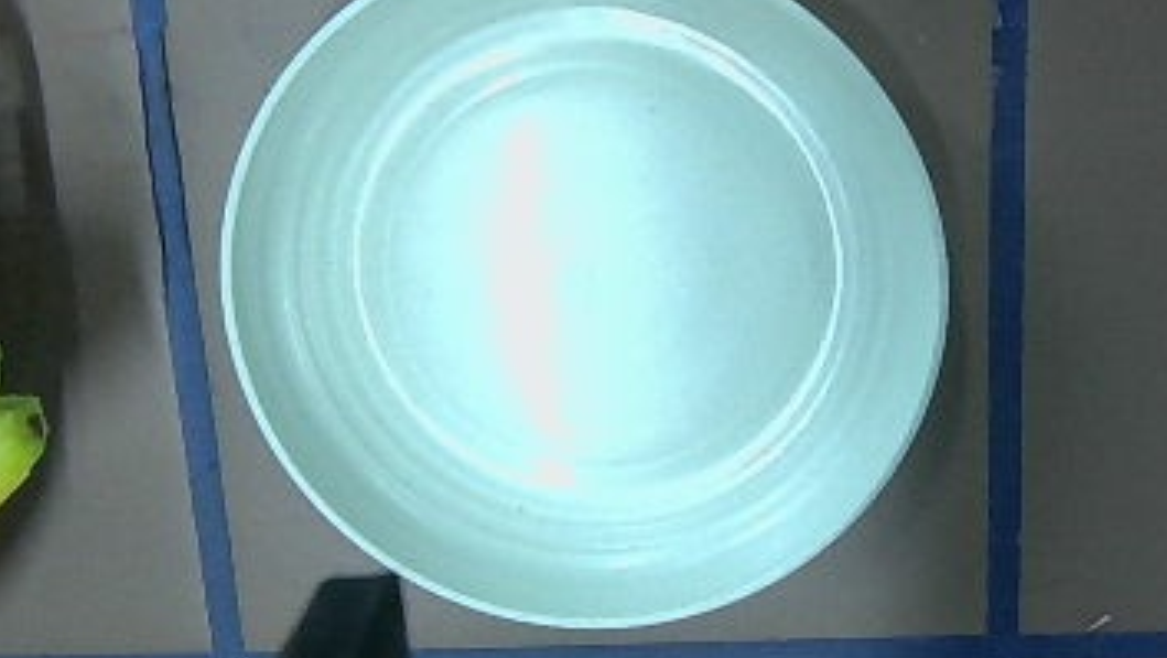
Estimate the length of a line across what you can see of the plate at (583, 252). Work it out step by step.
Physical size ≈ 19.8 cm
Edges: (223, 279), (947, 279)
Size in the image = 947 - 223 = 724 px
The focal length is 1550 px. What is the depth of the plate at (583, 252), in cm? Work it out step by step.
Distance from the camera = focal length · physical size / size in the image = 1550 · 19.8 / 724 = 42.4 cm
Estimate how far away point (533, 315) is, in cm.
44.1
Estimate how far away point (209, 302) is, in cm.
44.9
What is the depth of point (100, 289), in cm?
44.9
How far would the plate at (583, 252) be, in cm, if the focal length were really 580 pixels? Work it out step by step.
Distance from the camera = focal length · physical size / size in the image = 580 · 19.8 / 724 = 15.9 cm
